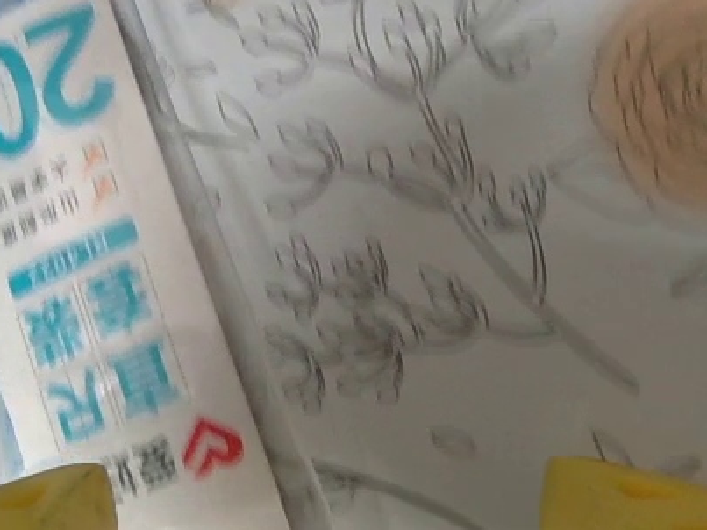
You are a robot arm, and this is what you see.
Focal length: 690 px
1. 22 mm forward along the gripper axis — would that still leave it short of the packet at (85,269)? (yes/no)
Yes.
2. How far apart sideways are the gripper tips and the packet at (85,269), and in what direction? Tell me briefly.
Roughly 48 mm to the left for the packet at (85,269).
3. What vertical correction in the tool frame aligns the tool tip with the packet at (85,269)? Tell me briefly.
Just 6 mm up.
